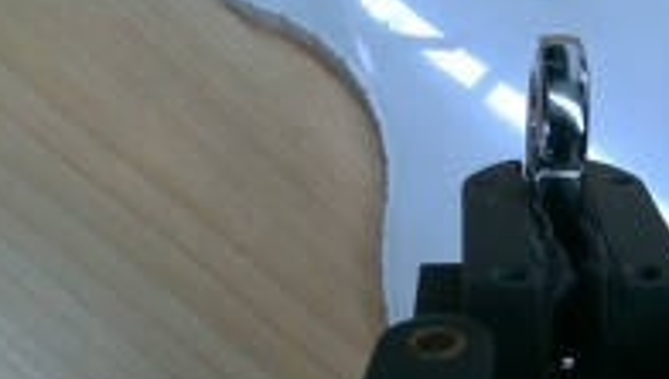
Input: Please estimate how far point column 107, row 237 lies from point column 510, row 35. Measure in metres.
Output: 0.128 metres
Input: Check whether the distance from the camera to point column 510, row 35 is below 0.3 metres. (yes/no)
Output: yes
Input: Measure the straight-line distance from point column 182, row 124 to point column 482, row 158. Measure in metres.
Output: 0.088 metres
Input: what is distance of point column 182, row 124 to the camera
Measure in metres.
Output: 0.227 metres
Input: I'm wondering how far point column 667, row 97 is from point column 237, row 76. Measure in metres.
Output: 0.126 metres
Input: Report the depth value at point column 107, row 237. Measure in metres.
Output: 0.227 metres
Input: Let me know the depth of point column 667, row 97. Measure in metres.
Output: 0.202 metres
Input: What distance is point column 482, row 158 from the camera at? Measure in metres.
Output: 0.205 metres
